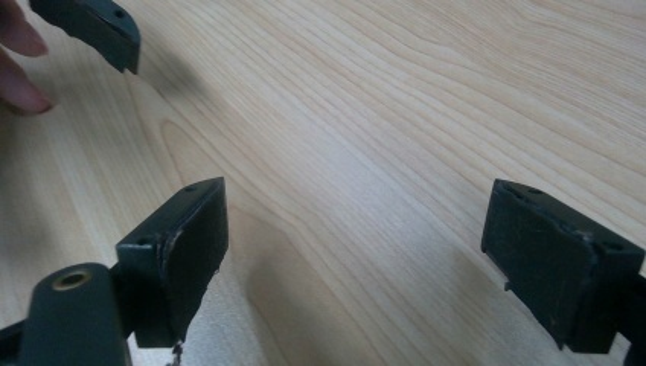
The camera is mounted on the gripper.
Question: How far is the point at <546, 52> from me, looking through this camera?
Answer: 6.2 inches.

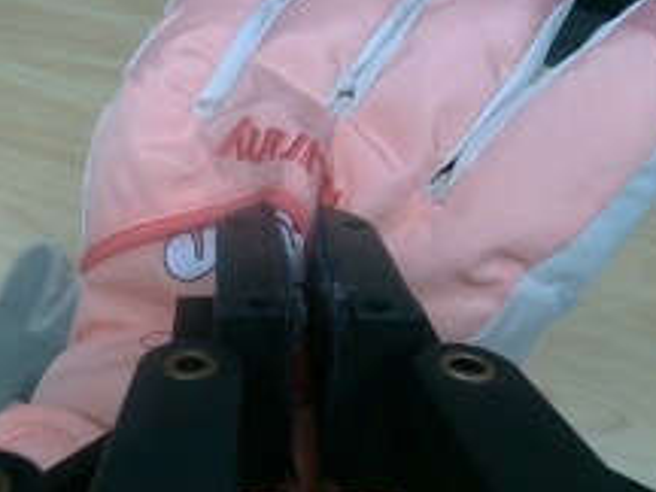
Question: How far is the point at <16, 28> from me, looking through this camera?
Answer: 15.8 inches.

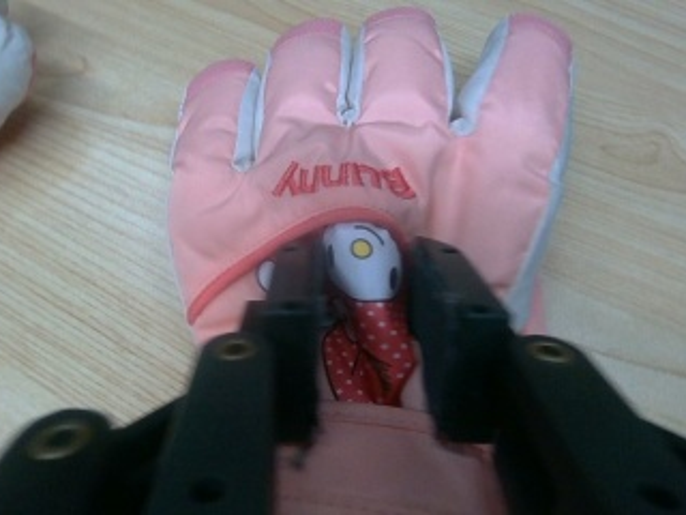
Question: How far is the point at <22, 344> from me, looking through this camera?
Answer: 4.7 inches.

